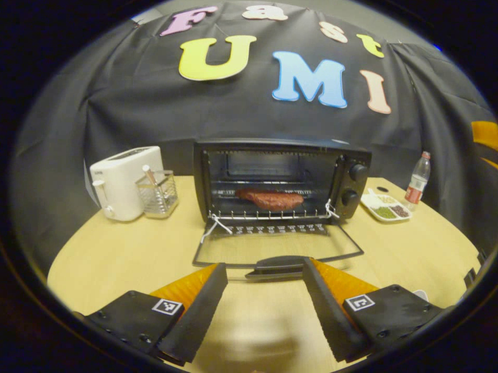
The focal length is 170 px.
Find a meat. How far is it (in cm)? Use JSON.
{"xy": [270, 199], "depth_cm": 33.6}
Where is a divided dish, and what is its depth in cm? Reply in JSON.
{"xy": [386, 208], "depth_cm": 42.7}
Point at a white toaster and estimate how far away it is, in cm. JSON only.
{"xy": [121, 181], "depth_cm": 31.0}
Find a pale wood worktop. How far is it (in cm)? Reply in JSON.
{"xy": [133, 253], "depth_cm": 26.4}
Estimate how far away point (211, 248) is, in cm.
31.2
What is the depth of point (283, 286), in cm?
22.8
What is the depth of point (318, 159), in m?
0.398
